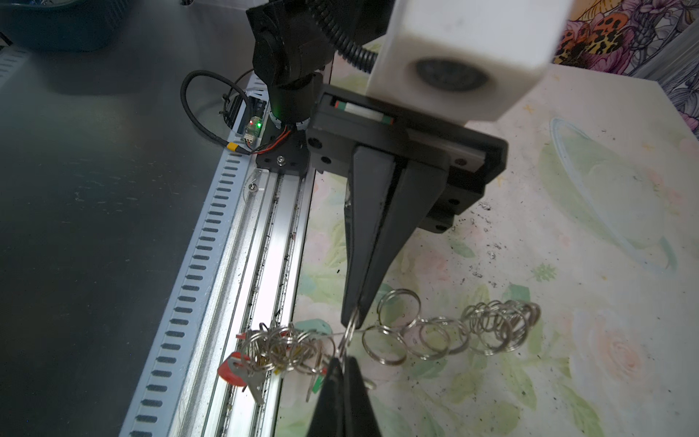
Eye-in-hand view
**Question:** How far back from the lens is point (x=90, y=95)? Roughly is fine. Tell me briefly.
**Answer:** Somewhere near 0.36 meters.

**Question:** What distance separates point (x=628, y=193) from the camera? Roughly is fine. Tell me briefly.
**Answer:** 0.39 meters from the camera.

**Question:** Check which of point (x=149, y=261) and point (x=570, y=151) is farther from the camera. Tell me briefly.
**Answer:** point (x=570, y=151)

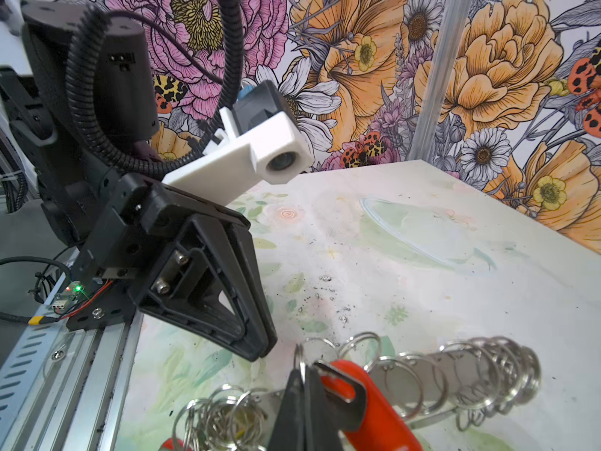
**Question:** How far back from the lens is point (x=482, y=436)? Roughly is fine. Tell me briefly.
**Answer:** Somewhere near 0.21 meters.

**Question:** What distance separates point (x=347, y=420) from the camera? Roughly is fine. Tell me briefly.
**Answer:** 0.08 meters from the camera.

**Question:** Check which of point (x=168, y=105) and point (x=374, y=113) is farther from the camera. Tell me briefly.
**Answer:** point (x=374, y=113)

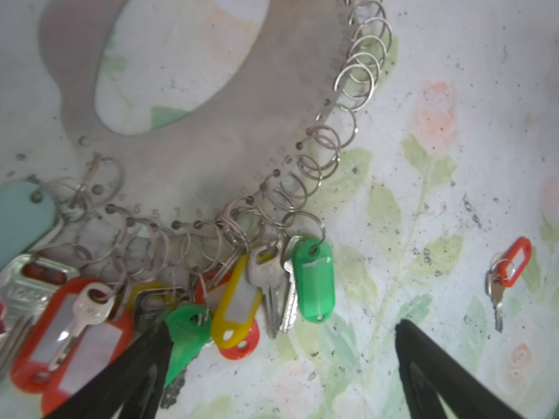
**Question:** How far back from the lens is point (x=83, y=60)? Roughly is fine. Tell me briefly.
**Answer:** Somewhere near 0.10 meters.

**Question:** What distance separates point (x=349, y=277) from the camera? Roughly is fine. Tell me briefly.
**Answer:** 0.15 meters from the camera.

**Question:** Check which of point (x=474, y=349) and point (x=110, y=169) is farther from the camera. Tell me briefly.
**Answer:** point (x=474, y=349)

